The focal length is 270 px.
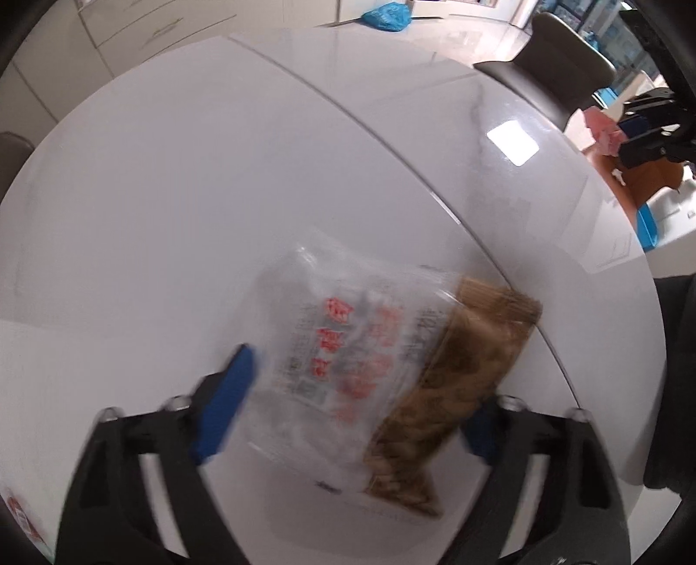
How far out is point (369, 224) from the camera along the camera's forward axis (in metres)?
0.132

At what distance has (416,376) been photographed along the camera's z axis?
0.265ft

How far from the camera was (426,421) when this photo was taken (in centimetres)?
7.7

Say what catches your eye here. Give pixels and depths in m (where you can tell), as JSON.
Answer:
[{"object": "clear snack wrapper", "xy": [369, 365]}, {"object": "round white table", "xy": [217, 174], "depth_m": 0.134}]

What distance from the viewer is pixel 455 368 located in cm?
7.8

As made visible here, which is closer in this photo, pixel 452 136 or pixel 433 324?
pixel 433 324

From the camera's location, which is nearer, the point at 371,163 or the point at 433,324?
the point at 433,324

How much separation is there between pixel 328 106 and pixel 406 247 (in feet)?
0.359

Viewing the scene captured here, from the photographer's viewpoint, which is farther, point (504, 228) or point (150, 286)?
point (504, 228)

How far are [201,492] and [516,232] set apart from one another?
0.186 metres

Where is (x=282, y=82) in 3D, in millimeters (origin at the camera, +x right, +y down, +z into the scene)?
(-46, -150, 155)

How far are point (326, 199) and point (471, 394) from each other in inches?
4.38

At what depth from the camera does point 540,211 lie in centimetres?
14.4

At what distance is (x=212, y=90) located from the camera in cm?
15.2

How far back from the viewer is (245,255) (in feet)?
0.407

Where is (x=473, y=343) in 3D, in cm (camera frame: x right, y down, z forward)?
(4.2, 1.9, 7.8)

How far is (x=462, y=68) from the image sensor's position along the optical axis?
0.178 meters

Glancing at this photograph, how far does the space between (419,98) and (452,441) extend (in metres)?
0.223
